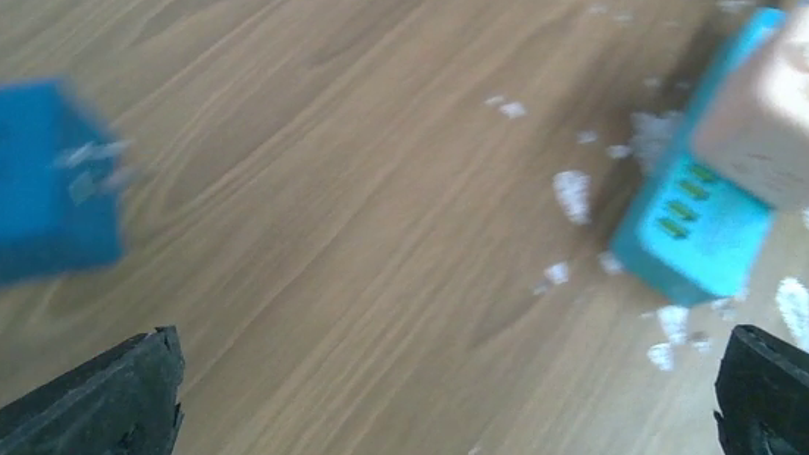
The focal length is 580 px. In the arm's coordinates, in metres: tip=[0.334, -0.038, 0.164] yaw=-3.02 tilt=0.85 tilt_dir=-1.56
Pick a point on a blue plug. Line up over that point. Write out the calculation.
Blue plug: pixel (690, 234)
Where the gripper would land: (404, 388)
Error right in the picture ≈ 0.120 m
Error up in the picture ≈ 0.060 m
Picture right, in the arm's axes = (cos(yaw), sin(yaw)) = (cos(-3.02), sin(-3.02)) = (-0.993, -0.121)
Picture up, in the arm's axes = (-sin(yaw), cos(yaw)) = (0.121, -0.993)
Move = error right * picture right + error up * picture up = 0.120 * (-0.993, -0.121) + 0.060 * (0.121, -0.993) = (-0.112, -0.074) m
New position = tip + move = (0.334, -0.038) + (-0.112, -0.074) = (0.222, -0.112) m
Distance to move = sqrt((-0.112)^2 + (-0.074)^2) = 0.134 m
Already lined up (within 0.02 m)? 0.134 >= 0.02, so no
